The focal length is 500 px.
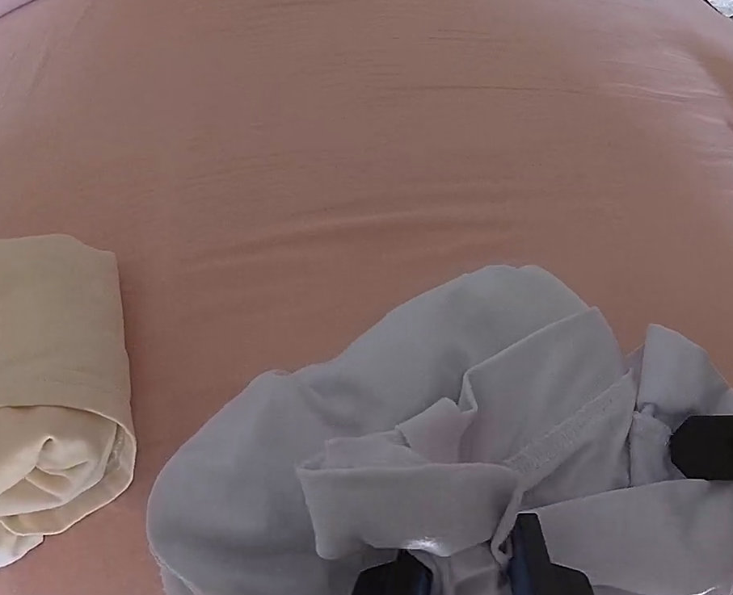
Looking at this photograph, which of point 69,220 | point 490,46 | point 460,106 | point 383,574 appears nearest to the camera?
point 383,574

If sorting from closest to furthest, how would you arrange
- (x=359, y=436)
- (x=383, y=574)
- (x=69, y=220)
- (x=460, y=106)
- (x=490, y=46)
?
(x=383, y=574) < (x=359, y=436) < (x=69, y=220) < (x=460, y=106) < (x=490, y=46)

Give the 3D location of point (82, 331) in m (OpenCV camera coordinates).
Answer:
(-0.110, 0.007, 0.169)

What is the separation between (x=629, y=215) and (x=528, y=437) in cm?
21.3

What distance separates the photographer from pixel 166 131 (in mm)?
315

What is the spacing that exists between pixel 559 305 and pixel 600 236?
0.15 meters

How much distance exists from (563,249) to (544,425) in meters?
0.16

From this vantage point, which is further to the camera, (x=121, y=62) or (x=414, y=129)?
(x=121, y=62)

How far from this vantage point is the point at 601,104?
34.1cm

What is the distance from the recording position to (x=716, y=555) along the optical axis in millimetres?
97

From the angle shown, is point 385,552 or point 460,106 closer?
point 385,552

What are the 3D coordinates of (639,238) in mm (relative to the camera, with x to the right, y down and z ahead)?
(156, -40, 259)

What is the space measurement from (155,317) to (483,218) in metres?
0.18

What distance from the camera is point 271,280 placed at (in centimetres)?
23.9

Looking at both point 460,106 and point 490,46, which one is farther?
point 490,46

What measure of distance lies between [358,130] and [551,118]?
13.6cm

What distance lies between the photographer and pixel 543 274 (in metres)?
0.14

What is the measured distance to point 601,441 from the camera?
0.12 m

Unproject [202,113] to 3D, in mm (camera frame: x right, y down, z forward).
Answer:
(-120, -133, 325)

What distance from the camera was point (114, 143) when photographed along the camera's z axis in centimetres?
31.3

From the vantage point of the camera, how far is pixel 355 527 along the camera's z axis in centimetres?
9.1

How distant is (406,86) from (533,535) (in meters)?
0.32

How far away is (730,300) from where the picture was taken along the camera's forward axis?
0.24 meters
